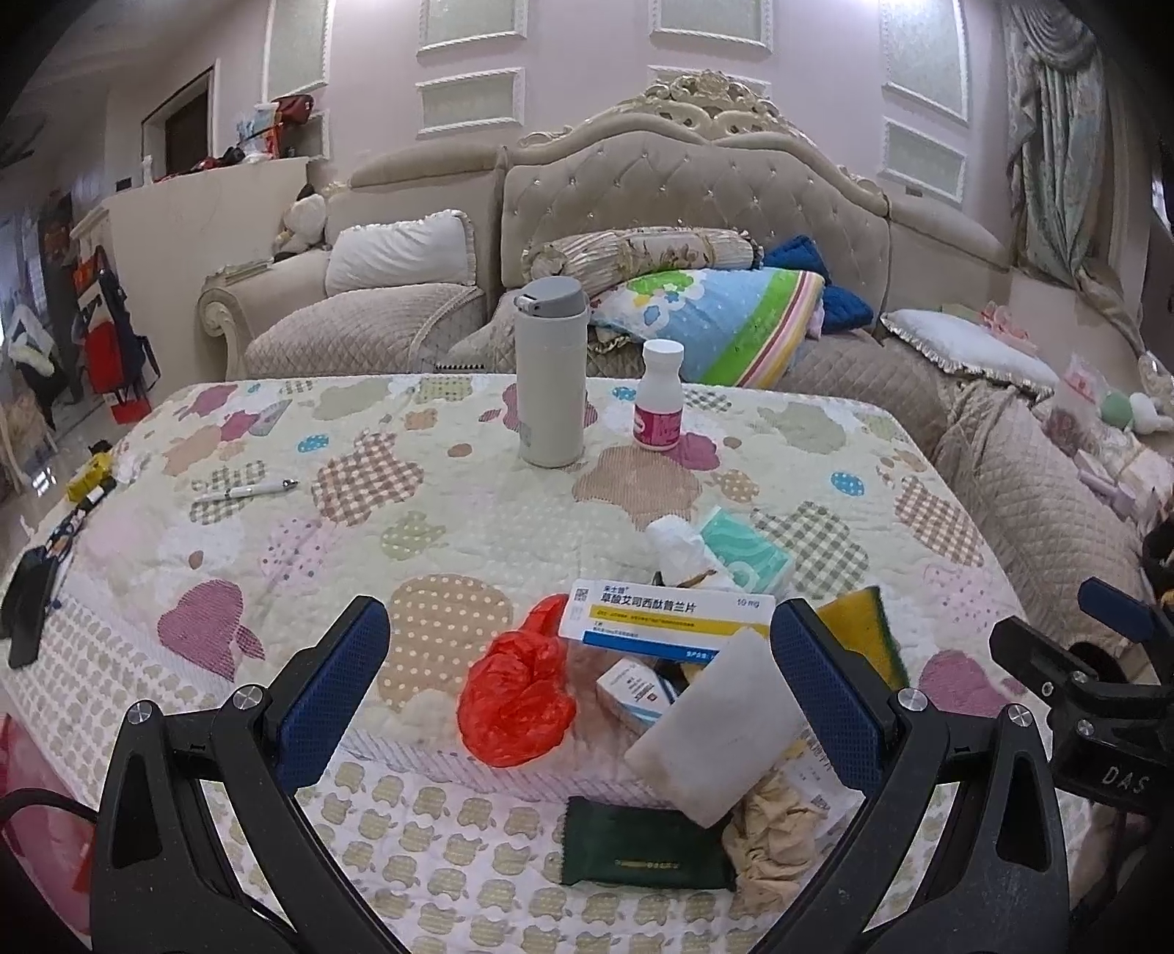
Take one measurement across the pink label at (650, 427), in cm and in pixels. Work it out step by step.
Physical size ≈ 4.8 cm
Edges: (633, 426), (680, 431)
Size in pixels = √((680 − 633)² + (431 − 426)²) = 47 px
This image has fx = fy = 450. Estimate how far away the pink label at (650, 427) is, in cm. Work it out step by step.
Distance from the camera = focal length × physical size ÷ size in pixels = 450 × 4.8 ÷ 47 = 46.0 cm
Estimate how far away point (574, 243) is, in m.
0.971
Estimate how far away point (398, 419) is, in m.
0.508
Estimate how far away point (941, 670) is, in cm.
24.0
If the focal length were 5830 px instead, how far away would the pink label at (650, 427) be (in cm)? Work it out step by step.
Distance from the camera = focal length × physical size ÷ size in pixels = 5830 × 4.8 ÷ 47 = 595.4 cm
